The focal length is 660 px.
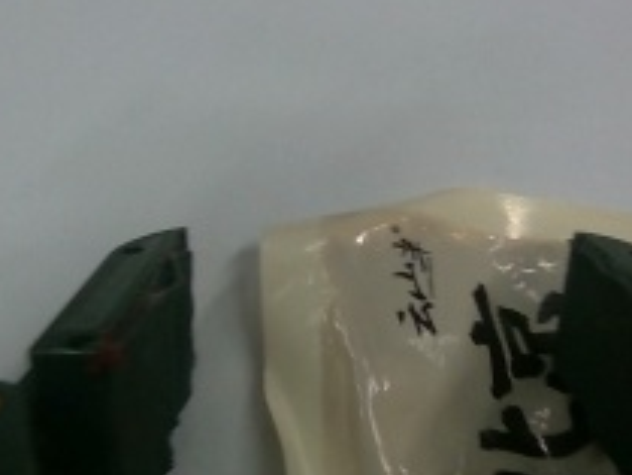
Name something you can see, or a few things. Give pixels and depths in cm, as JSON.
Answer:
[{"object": "packet", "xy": [403, 412], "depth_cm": 8.5}]

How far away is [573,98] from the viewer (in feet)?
0.441

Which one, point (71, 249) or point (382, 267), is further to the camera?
point (71, 249)

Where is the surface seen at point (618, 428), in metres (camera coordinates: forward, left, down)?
(0.077, -0.036, 0.023)

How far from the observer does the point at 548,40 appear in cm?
14.2

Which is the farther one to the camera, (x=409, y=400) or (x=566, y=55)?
(x=566, y=55)

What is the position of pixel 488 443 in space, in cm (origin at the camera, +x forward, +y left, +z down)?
(8.3, -2.2, 2.6)

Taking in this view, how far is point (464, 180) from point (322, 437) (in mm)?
59

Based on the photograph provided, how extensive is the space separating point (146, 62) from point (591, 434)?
10.6 centimetres

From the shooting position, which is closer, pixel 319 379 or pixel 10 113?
pixel 319 379

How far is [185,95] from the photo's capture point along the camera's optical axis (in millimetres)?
131

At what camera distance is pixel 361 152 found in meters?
0.125

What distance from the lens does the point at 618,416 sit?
0.252ft

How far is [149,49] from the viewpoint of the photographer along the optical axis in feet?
0.447

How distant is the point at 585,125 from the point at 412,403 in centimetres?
7.5

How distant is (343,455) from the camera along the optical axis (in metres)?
0.081

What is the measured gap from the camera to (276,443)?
98mm

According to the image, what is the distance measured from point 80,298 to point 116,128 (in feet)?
0.194
